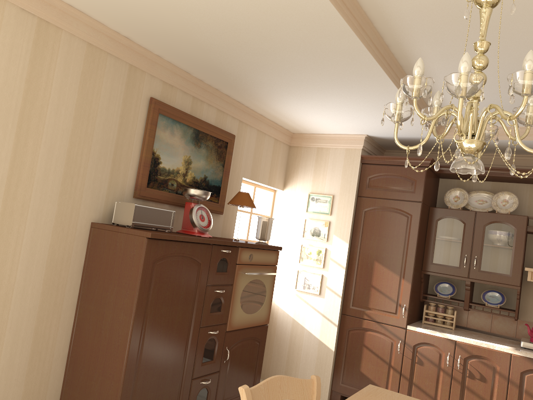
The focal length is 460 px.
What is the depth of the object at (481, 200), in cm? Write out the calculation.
Endpoints: (465, 205), (491, 205)
Real span ≈ 24.1 cm
Span in the image = 491 - 465 = 26 px
Distance from the camera = focal length · real span / span in the image = 460 · 24.1 / 26 = 426.4 cm
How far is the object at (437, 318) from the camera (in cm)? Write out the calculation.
Endpoints: (423, 313), (455, 319)
Real span ≈ 30.8 cm
Span in the image = √((455 - 423)² + (319 - 313)²) = 33 px
Distance from the camera = focal length · real span / span in the image = 460 · 30.8 / 33 = 429.3 cm
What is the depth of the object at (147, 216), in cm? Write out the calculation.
Endpoints: (113, 213), (173, 222)
Real span ≈ 39.1 cm
Span in the image = √((173 - 113)² + (222 - 213)²) = 61 px
Distance from the camera = focal length · real span / span in the image = 460 · 39.1 / 61 = 294.9 cm
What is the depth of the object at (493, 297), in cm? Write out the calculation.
Endpoints: (481, 296), (506, 300)
Real span ≈ 22.5 cm
Span in the image = √((506 - 481)² + (300 - 296)²) = 25 px
Distance from the camera = focal length · real span / span in the image = 460 · 22.5 / 25 = 414.0 cm
